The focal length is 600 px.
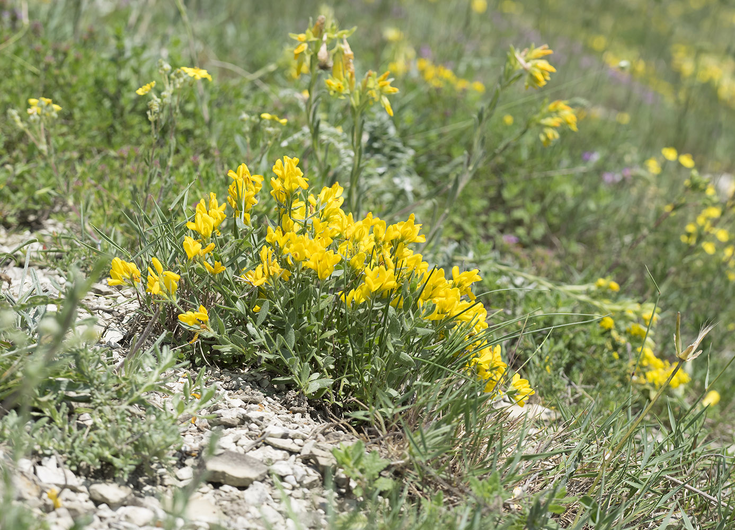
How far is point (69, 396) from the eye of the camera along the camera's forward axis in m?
1.64

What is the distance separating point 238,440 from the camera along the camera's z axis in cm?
178

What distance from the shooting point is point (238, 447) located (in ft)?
5.75

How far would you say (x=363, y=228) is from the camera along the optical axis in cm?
201

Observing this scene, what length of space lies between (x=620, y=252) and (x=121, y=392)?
3351 mm

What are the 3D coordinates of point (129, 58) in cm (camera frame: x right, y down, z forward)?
(-141, -123, 354)

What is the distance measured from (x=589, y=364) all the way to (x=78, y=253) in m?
2.35

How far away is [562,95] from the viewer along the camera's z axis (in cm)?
609

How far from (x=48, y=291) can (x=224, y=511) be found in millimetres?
1094

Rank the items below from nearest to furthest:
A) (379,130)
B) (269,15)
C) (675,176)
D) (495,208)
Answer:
(379,130) < (495,208) < (675,176) < (269,15)

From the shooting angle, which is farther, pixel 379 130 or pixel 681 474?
pixel 379 130

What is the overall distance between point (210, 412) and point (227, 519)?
0.39 metres

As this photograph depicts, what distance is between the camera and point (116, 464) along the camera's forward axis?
149cm

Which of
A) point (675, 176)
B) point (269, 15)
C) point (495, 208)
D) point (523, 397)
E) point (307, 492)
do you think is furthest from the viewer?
point (269, 15)

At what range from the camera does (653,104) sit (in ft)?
28.0

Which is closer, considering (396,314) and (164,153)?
(396,314)

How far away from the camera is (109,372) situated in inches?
64.7

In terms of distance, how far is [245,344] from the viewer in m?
1.92

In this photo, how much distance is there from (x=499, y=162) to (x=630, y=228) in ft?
3.48

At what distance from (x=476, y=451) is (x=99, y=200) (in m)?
2.04

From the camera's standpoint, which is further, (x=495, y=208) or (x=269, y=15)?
(x=269, y=15)

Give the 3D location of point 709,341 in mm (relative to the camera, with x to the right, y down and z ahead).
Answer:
(2031, 455, 3549)

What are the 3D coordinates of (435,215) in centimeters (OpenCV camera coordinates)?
(33, -24, 291)
